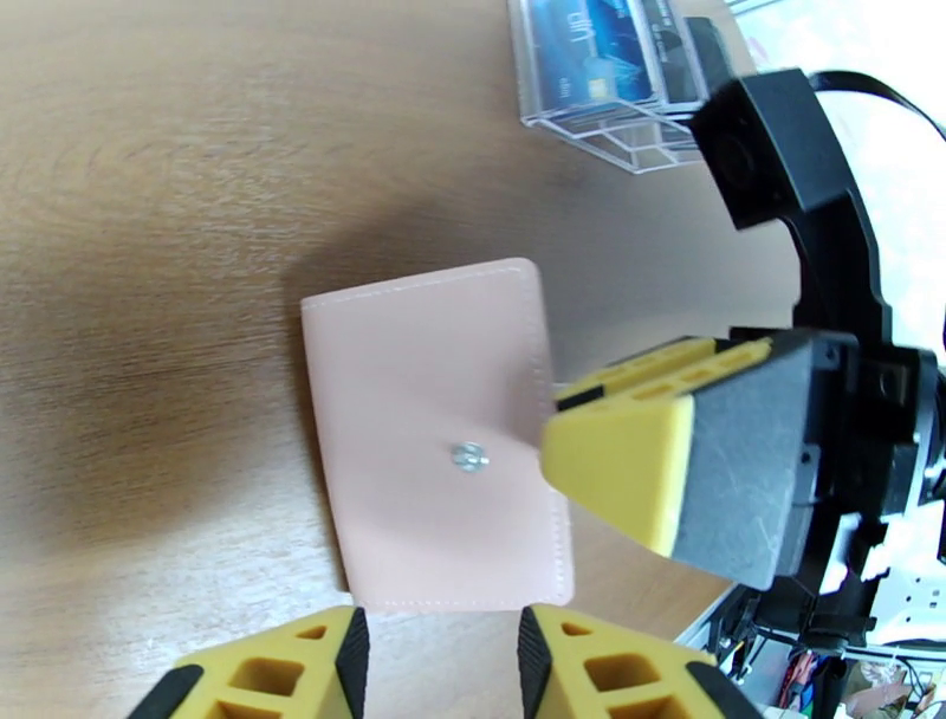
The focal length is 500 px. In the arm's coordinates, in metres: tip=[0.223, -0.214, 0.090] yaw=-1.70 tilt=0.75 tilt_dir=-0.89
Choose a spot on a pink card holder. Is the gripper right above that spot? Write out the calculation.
Pink card holder: pixel (432, 375)
Spot straight below the gripper: (340, 535)
Error right in the image ≈ 0.016 m
Error up in the image ≈ 0.049 m
Image right, in the arm's axes = (cos(yaw), sin(yaw)) = (cos(-1.70), sin(-1.70)) = (-0.129, -0.992)
Image up, in the arm's axes = (-sin(yaw), cos(yaw)) = (0.992, -0.129)
Move = error right × image right + error up × image up = 0.016 × (-0.129, -0.992) + 0.049 × (0.992, -0.129) = (0.047, -0.022) m
New position = tip + move = (0.223, -0.214) + (0.047, -0.022) = (0.270, -0.236) m
Length of the move = √(0.047² + (-0.022)²) = 0.052 m
Lined up (within 0.02 m)? 0.052 ≥ 0.02, so no
